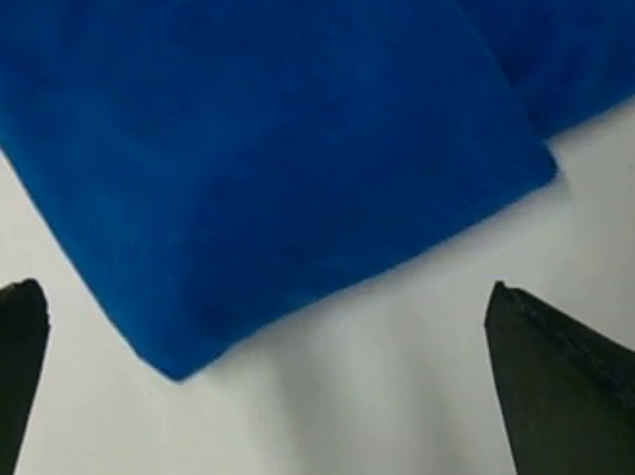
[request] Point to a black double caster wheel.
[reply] I can't answer that: there isn't a black double caster wheel in the photo.
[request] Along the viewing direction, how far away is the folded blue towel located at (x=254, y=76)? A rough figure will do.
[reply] 20 centimeters
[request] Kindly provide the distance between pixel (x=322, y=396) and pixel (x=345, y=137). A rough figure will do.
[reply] 9 centimeters
